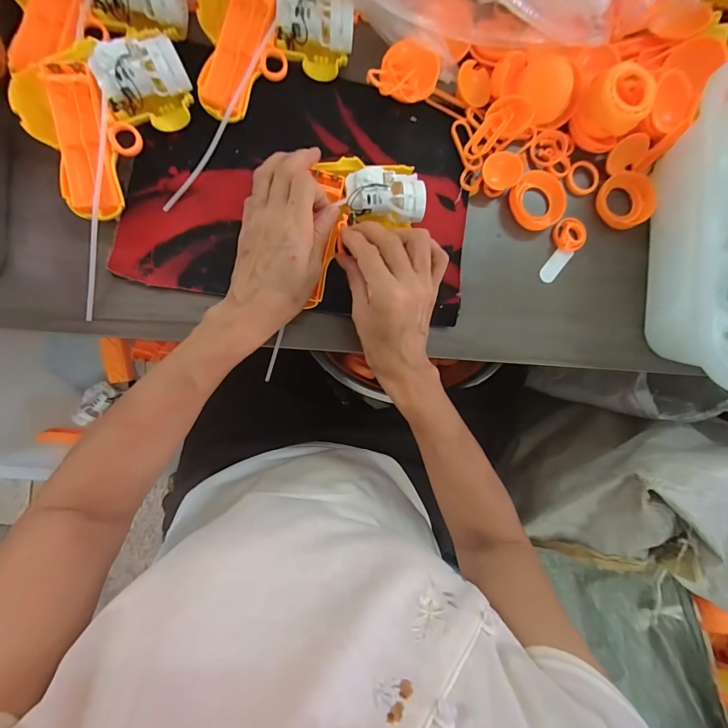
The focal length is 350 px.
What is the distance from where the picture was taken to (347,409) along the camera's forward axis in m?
0.514

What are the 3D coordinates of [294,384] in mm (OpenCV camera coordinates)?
(-99, 29, 491)

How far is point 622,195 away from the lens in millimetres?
385

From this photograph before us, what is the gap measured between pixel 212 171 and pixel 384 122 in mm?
176

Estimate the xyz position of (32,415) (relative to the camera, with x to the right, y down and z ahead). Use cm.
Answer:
(-52.7, 8.2, 54.9)

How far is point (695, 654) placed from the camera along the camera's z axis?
1.375ft

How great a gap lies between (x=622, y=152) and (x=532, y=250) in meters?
0.138

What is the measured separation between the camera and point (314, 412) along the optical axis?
1.649ft

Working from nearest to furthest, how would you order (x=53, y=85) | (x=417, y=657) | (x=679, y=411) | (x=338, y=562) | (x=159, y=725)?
(x=159, y=725), (x=417, y=657), (x=338, y=562), (x=53, y=85), (x=679, y=411)

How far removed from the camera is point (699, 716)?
0.426 metres

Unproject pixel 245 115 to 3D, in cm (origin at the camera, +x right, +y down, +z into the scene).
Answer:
(-10.9, -22.8, 31.7)

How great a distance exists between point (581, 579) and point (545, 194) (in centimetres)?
47.7

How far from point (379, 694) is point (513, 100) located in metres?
0.466

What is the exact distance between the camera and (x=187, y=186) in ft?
1.043

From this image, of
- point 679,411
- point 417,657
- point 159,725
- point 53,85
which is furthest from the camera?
point 679,411

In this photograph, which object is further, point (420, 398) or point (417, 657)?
point (420, 398)

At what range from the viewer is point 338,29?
30.6 cm

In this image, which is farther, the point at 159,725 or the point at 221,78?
the point at 221,78

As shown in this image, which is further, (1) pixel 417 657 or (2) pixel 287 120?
(2) pixel 287 120

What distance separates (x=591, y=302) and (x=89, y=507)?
1.614ft

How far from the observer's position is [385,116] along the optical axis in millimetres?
347

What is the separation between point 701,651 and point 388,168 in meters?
0.651

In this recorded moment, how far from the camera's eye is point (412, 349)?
285 millimetres
